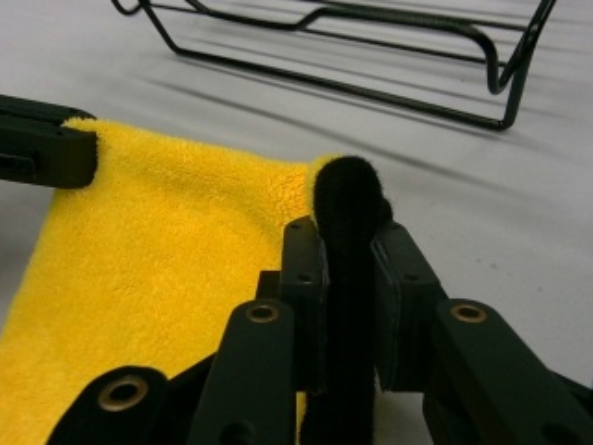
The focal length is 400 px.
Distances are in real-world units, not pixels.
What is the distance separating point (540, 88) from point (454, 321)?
13.9 centimetres

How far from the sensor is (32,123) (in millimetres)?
149

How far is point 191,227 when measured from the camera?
0.138m

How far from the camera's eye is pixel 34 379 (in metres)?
0.137

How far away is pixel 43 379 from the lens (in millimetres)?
136

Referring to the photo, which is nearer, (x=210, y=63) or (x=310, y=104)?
(x=310, y=104)

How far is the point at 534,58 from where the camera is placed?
16.8cm

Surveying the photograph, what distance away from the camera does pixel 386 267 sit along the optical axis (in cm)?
7.9

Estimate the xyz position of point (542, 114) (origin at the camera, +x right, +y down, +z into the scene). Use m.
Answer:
(0.096, -0.042, 0.154)

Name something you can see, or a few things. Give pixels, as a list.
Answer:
- black hem (347,190)

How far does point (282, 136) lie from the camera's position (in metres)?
0.188

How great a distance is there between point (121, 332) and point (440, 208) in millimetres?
118

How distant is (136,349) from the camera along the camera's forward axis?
0.128 metres

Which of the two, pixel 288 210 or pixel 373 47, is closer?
pixel 288 210

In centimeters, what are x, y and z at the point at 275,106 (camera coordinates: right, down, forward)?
(-1.0, -5.7, 20.0)

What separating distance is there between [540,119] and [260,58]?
0.472 feet

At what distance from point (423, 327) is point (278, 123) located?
0.141m

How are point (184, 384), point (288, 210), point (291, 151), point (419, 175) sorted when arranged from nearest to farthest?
point (184, 384) → point (288, 210) → point (419, 175) → point (291, 151)
